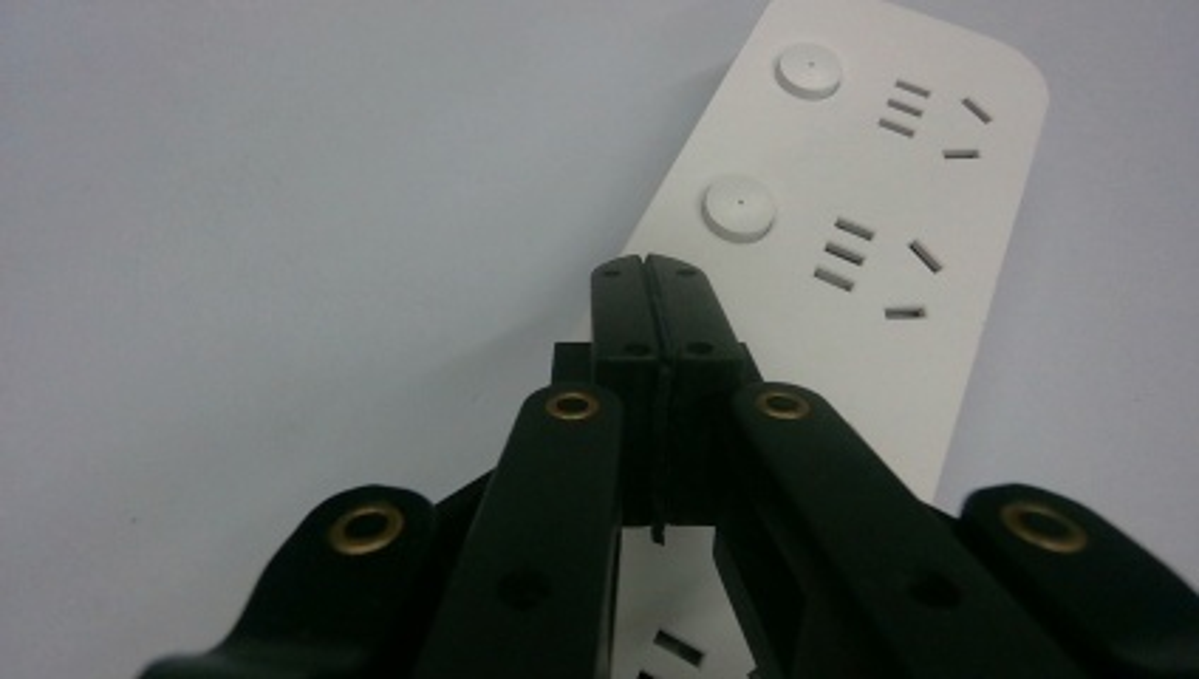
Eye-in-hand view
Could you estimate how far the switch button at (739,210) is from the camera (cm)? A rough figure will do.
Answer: about 12 centimeters
